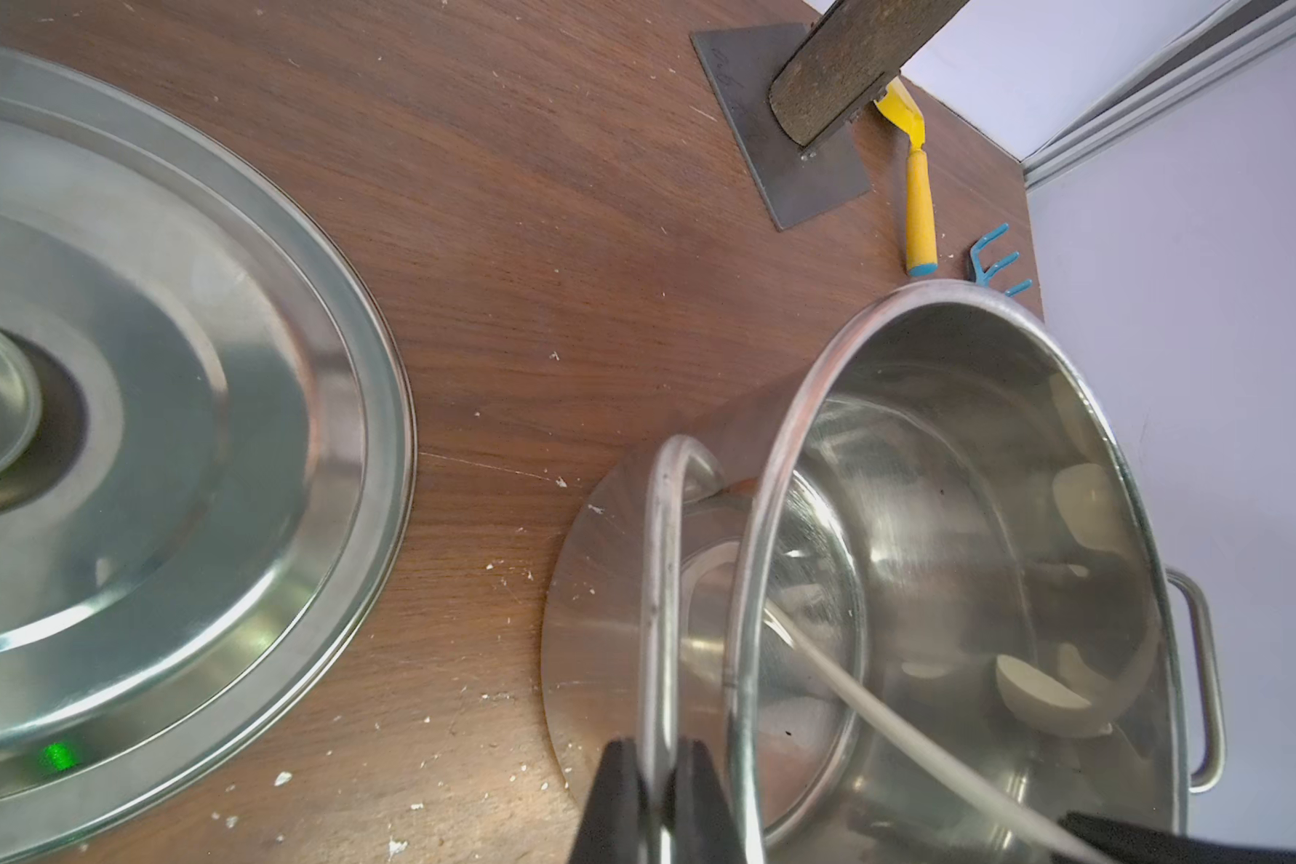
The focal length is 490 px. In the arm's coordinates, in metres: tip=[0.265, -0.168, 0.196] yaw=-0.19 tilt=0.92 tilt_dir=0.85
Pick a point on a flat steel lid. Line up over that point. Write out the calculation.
Flat steel lid: at (182, 452)
Going straight down, the gripper lands at: (457, 664)
Offset right in the picture ≈ -0.112 m
Offset up in the picture ≈ 0.078 m
Picture right, in the arm's axes = (cos(yaw), sin(yaw)) = (cos(-0.19), sin(-0.19)) = (0.982, -0.189)
Picture up, in the arm's axes = (-sin(yaw), cos(yaw)) = (0.189, 0.982)
Move = offset right × picture right + offset up × picture up = -0.112 × (0.982, -0.189) + 0.078 × (0.189, 0.982) = (-0.095, 0.098) m
Target = tip + move = (0.265, -0.168) + (-0.095, 0.098) = (0.170, -0.070) m
Distance to move = √((-0.095)² + 0.098²) = 0.136 m
Lined up before moving (within 0.02 m)? 0.136 ≥ 0.02, so no
